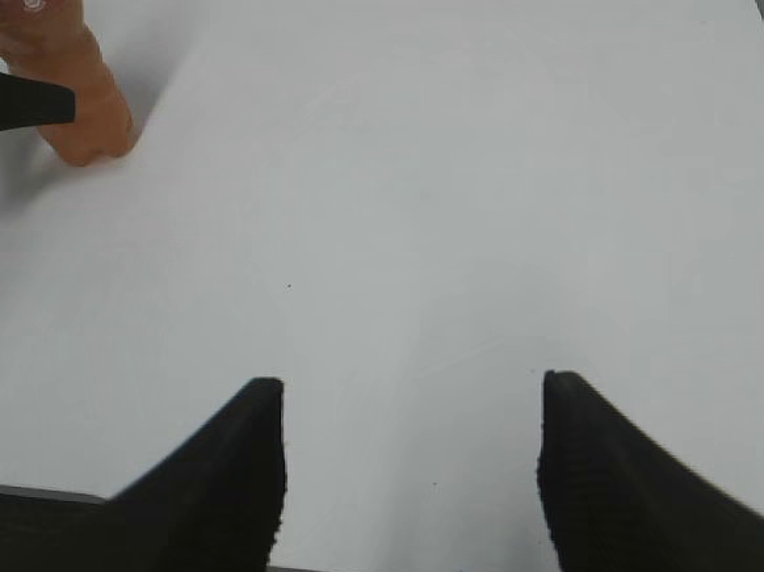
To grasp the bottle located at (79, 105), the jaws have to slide left.
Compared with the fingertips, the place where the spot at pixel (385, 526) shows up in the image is lower.
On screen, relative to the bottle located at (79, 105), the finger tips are lower.
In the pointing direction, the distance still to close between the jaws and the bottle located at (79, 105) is 0.34 meters.
